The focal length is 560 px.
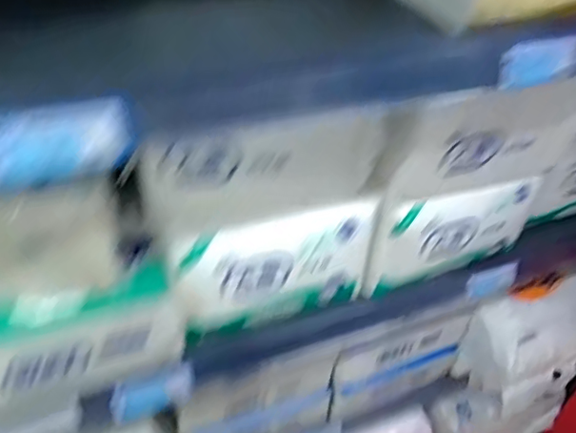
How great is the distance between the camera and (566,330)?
894 mm

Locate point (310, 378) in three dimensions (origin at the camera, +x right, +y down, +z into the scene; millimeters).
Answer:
(33, 232, 803)

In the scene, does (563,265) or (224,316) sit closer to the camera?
(224,316)

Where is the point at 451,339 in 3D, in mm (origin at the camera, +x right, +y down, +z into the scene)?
(255, 190, 867)

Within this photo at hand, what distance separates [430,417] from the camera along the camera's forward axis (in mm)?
1022

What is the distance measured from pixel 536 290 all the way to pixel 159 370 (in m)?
0.58

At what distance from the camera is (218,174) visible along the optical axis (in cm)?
55.9

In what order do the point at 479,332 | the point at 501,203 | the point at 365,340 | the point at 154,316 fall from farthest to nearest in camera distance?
1. the point at 479,332
2. the point at 365,340
3. the point at 501,203
4. the point at 154,316

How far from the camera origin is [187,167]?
556 millimetres

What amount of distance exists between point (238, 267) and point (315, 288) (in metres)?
0.10

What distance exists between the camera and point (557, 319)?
0.89m

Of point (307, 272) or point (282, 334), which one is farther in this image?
point (282, 334)

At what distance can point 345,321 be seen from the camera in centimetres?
73.7

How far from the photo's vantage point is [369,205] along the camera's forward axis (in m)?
0.62

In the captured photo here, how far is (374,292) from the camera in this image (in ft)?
2.35

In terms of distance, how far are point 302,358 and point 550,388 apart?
43.6 centimetres

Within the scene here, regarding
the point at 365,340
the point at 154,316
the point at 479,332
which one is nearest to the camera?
the point at 154,316

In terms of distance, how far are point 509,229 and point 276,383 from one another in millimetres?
376

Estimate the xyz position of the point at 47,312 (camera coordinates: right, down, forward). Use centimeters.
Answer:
(-22.0, 8.7, 51.1)

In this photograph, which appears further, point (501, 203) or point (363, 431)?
point (363, 431)

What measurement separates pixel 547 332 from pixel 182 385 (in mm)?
588

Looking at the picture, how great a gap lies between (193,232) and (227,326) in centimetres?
12.8

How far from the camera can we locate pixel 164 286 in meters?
0.57
